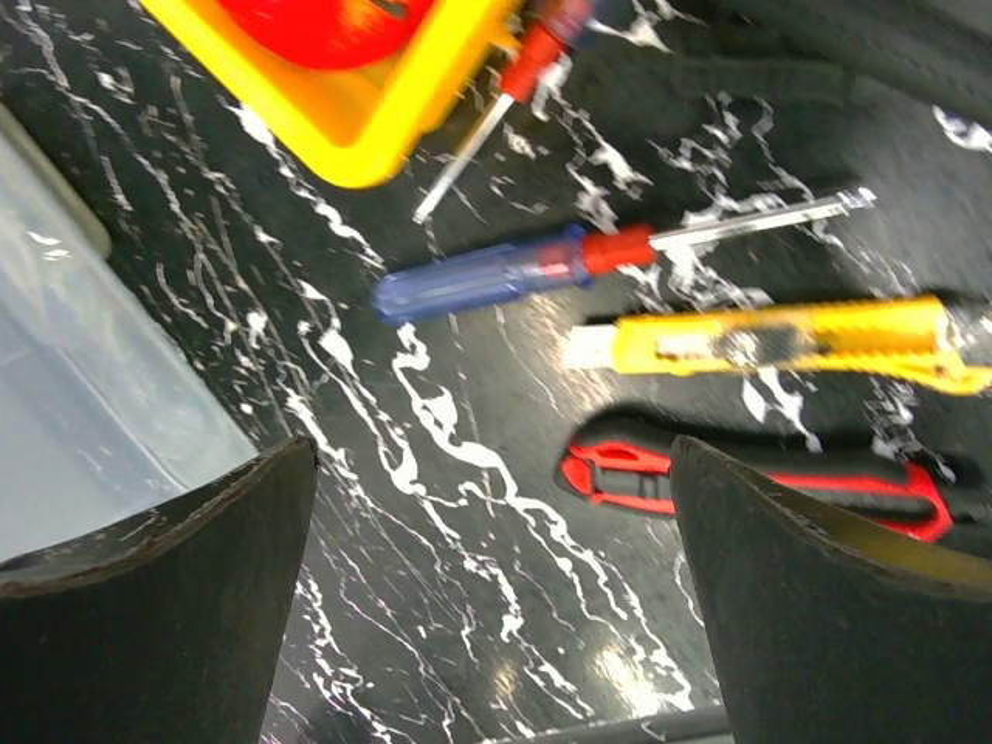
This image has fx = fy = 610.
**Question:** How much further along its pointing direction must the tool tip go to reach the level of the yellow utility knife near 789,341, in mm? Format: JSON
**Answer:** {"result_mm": 65}

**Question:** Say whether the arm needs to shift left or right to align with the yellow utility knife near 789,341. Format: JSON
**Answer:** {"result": "right"}

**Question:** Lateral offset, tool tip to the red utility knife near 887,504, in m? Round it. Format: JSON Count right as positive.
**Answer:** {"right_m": 0.14}

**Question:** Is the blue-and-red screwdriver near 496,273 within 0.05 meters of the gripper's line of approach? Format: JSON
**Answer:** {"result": true}

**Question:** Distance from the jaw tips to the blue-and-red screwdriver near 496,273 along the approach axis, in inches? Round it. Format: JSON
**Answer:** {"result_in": 4}

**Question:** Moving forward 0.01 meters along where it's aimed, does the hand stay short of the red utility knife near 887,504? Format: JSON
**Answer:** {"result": true}

